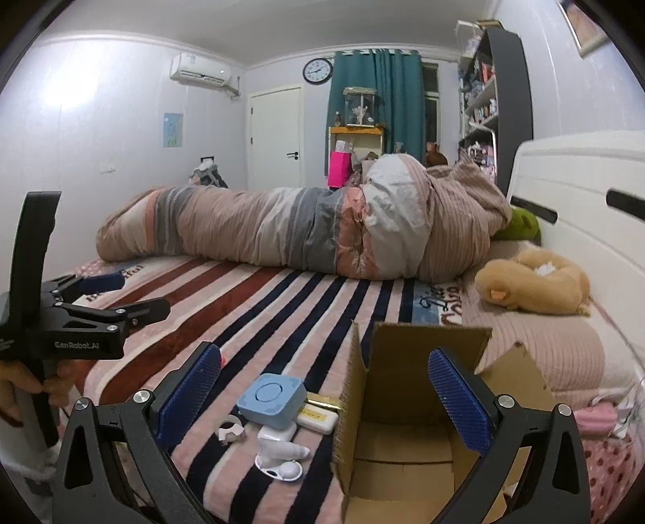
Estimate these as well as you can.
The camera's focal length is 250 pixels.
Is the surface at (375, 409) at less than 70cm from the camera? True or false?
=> true
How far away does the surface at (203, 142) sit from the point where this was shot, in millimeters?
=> 2481mm
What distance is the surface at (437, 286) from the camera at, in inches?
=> 27.0in
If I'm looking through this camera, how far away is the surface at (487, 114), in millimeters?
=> 1313mm
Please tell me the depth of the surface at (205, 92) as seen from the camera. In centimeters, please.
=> 221.9cm
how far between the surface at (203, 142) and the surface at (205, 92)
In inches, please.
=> 28.0in
